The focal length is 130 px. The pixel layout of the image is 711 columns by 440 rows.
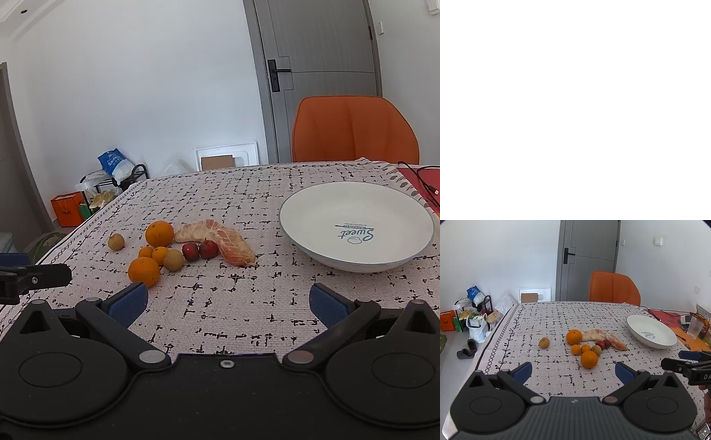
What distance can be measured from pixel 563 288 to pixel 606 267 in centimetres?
74.2

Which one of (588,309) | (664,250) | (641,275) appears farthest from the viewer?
(641,275)

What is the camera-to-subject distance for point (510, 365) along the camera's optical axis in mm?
246

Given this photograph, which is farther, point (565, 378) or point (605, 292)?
point (605, 292)

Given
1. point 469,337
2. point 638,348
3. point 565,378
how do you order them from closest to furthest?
point 565,378 < point 638,348 < point 469,337

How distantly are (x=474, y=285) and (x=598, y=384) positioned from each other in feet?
6.841

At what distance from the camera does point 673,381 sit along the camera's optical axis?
6.3 cm

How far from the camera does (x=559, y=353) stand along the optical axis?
0.983 feet

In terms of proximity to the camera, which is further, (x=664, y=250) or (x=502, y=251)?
(x=502, y=251)

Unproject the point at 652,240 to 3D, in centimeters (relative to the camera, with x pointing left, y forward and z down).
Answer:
(-82.6, 85.2, -97.3)

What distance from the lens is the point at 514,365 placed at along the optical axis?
0.246 meters

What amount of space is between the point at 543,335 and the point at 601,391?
0.703ft

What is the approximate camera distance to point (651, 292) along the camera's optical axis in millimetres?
1069

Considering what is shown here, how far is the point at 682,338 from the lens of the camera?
16.71 inches

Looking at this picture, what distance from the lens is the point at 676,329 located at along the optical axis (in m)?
0.504

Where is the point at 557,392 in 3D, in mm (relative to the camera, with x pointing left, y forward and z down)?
(31, 207, 107)

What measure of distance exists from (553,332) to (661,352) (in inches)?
13.53

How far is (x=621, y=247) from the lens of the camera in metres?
1.448

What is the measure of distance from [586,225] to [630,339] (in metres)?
1.767

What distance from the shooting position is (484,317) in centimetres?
132.9

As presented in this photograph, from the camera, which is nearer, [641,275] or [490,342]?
[490,342]

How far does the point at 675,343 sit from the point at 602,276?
2.361ft

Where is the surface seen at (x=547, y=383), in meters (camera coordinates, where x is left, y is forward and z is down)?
(0.051, 0.220, 0.096)
